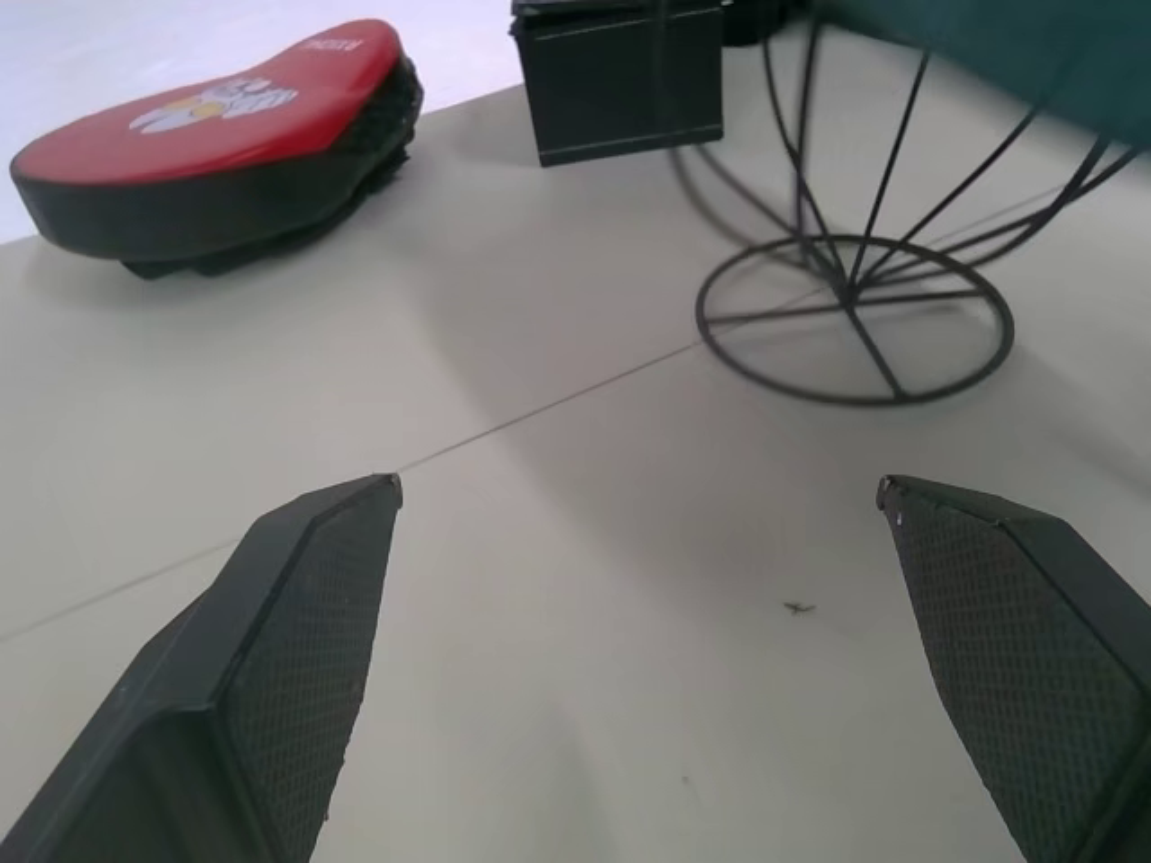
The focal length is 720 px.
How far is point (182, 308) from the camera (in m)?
0.401
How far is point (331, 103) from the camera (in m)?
0.403
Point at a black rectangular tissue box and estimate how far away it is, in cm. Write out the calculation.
Location: (597, 99)
Opposite edges: (526, 83), (720, 83)
Span in pixels = 720 − 526 = 194 px
Real span ≈ 11.8 cm
Distance from the camera = focal length × real span / span in pixels = 720 × 11.8 / 194 = 43.8 cm
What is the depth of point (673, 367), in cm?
29.3
